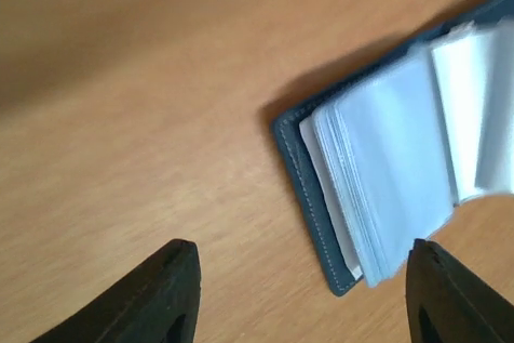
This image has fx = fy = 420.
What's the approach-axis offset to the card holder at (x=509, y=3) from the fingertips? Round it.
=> approximately 0.15m
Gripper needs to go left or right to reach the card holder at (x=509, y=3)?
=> right
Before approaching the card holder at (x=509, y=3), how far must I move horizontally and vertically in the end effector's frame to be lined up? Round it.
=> right 0.11m; up 0.03m
